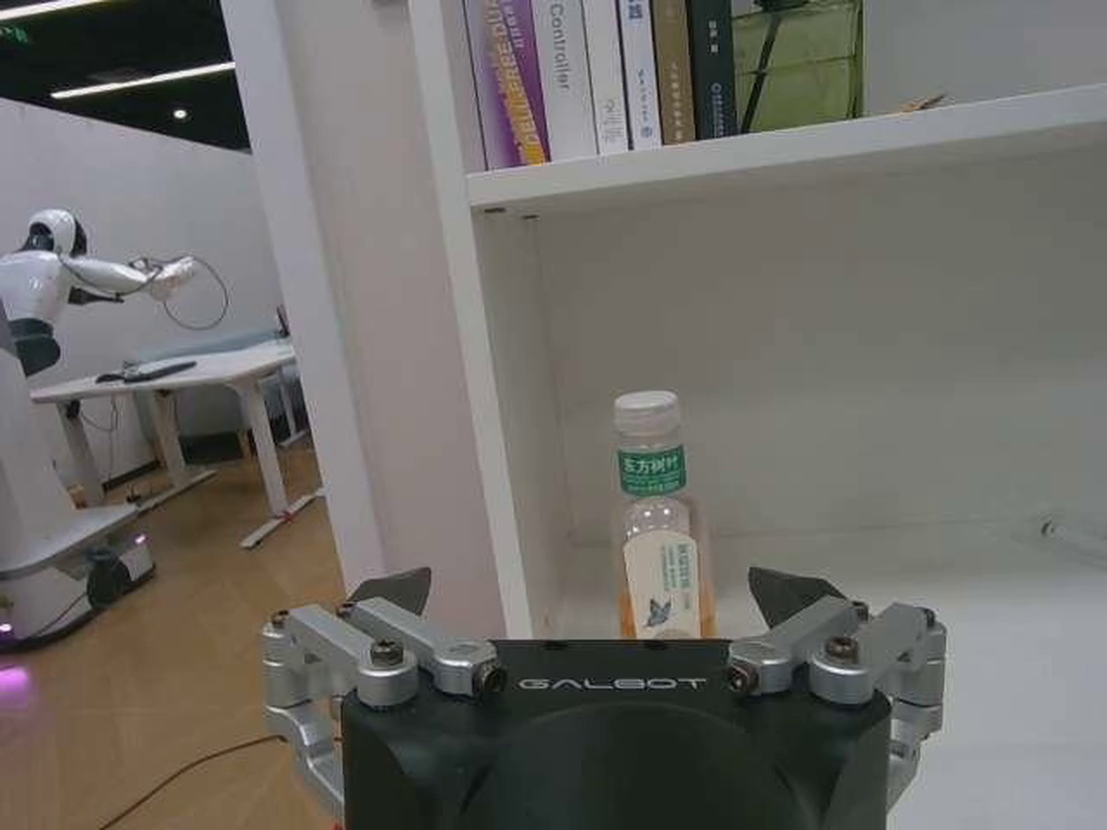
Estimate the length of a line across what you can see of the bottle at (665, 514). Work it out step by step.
Physical size ≈ 5.4 cm
Opposite edges: (613, 518), (701, 512)
Size in the image = √((701 − 613)² + (518 − 512)²) = 88 px
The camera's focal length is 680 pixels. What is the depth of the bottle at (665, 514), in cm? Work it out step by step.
Depth = focal length × physical size / size in the image = 680 × 5.4 / 88 = 41.7 cm
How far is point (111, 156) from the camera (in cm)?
390.5
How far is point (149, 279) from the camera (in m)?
2.353
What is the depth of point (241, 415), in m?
4.008
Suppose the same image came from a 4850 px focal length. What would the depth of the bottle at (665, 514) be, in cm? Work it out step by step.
Depth = focal length × physical size / size in the image = 4850 × 5.4 / 88 = 297.6 cm
